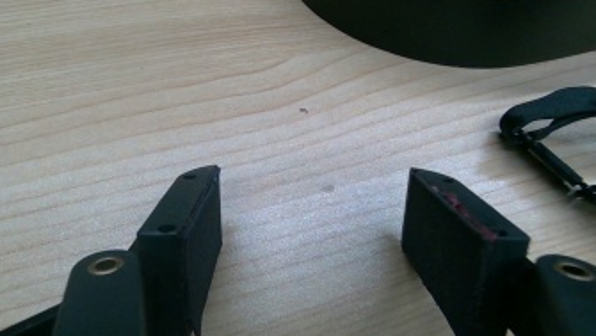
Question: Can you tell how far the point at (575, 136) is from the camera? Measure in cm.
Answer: about 13.3 cm

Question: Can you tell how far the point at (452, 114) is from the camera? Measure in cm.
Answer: about 13.5 cm

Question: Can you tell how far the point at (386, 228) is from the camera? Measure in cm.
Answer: about 11.2 cm

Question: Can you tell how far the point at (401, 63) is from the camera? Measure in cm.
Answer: about 14.8 cm

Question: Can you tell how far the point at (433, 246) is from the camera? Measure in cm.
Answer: about 8.2 cm

